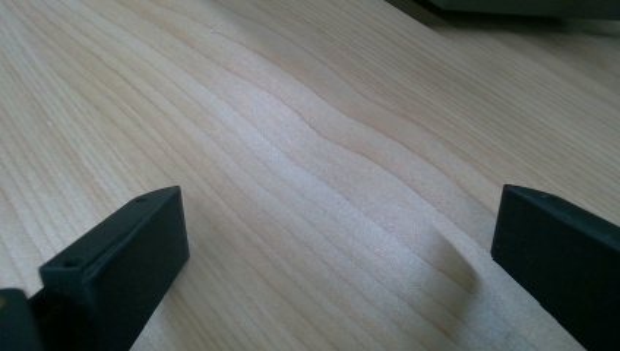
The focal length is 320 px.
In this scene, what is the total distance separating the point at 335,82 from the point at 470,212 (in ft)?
0.279

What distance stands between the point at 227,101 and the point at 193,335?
9.5 cm

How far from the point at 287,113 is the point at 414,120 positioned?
0.060 m

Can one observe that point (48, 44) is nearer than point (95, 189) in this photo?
No

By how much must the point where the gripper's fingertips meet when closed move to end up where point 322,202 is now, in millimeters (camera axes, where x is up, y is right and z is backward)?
(-4, -4, -13)

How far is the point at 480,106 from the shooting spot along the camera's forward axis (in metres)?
0.160

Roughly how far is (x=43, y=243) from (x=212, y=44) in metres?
0.111

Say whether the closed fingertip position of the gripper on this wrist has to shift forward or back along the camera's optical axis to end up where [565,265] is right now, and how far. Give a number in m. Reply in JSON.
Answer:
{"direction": "back", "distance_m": 0.042}

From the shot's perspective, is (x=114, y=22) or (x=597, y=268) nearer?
(x=597, y=268)

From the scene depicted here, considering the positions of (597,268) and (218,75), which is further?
(218,75)

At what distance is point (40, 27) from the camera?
0.151 m

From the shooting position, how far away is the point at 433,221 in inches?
5.00

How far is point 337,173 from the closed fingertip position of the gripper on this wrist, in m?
0.021

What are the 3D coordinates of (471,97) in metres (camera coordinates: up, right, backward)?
(0.040, 0.083, -0.162)

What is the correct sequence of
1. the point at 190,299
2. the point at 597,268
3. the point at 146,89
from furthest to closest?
the point at 146,89, the point at 190,299, the point at 597,268

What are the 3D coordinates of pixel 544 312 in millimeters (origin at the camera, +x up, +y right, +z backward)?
(-50, 86, -115)

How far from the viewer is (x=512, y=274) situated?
8.6cm

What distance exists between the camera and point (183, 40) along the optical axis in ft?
0.517

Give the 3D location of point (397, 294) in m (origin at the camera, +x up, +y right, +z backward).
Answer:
(-0.042, 0.031, -0.112)

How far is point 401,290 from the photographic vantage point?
11.3cm

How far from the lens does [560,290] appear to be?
0.072m

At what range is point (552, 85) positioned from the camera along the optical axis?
17.4 centimetres

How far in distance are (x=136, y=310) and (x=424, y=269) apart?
94mm

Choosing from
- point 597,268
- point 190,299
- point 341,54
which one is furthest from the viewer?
point 341,54

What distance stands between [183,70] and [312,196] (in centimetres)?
8.6

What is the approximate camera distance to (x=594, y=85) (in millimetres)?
178

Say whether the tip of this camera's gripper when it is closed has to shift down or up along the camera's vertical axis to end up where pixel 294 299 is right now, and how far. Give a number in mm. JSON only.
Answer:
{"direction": "down", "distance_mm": 35}
